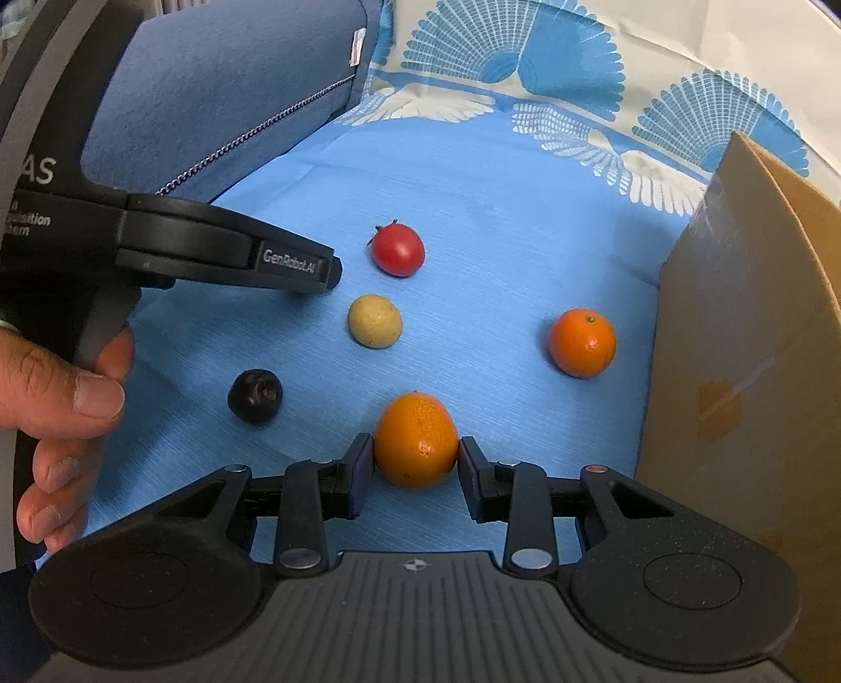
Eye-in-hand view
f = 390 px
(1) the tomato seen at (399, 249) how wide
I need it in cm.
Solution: 3.6 cm
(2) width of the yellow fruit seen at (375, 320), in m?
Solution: 0.029 m
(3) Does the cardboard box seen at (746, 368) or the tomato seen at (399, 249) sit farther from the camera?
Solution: the tomato
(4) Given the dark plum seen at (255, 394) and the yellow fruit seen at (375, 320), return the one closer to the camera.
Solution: the dark plum
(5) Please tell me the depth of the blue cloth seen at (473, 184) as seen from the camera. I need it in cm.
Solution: 30.3 cm
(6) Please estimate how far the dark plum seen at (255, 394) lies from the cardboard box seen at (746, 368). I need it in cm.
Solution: 21.4 cm
